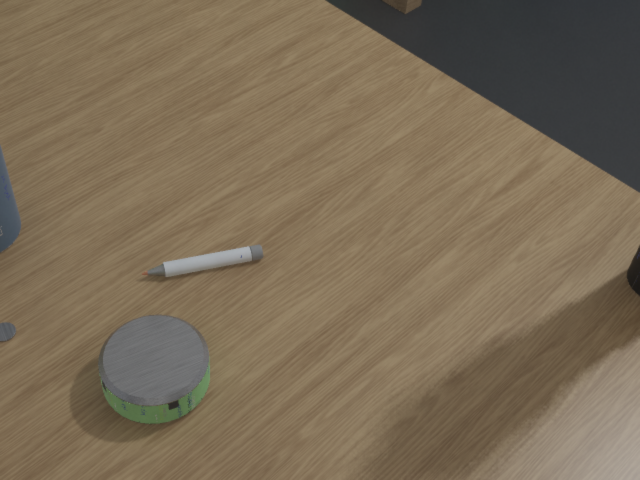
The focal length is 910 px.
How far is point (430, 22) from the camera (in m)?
2.40
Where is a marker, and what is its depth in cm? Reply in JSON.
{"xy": [207, 261], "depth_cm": 80.1}
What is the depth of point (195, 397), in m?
0.70
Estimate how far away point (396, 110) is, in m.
0.97
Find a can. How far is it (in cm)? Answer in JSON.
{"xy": [154, 369], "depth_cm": 69.5}
